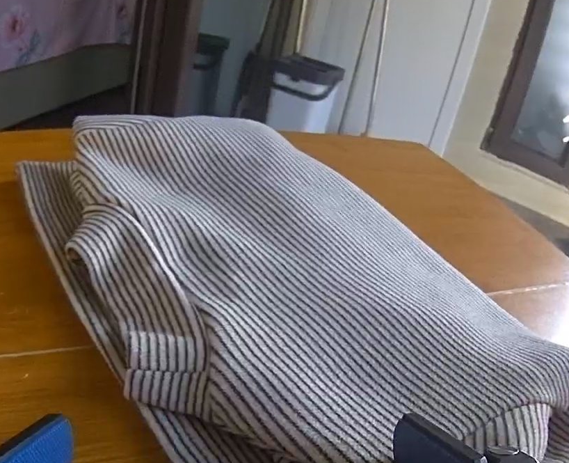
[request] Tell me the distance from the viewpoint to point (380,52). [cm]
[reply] about 175.9 centimeters
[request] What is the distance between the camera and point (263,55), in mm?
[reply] about 1924 millimeters
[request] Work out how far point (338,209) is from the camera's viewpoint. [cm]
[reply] about 29.6 centimeters
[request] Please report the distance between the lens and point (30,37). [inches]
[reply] about 55.3 inches
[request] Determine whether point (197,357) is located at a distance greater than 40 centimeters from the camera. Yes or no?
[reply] no
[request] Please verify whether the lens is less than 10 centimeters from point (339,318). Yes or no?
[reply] no
